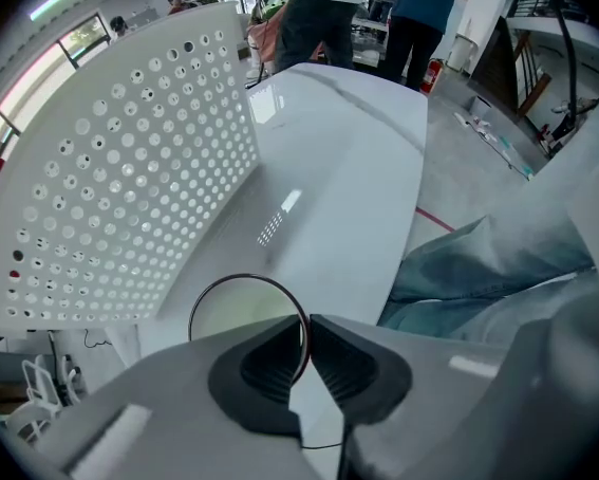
What depth does the camera see pixel <410, 220> at in cm? Format: JSON
Answer:
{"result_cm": 21.5}
How far from pixel <342, 198> is pixel <298, 102> in cm? Format: JSON
Answer:
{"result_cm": 30.6}
Compute the depth of pixel <360, 211> in camera coordinates. Give it in cm. Format: JSON
Answer:
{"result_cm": 22.4}
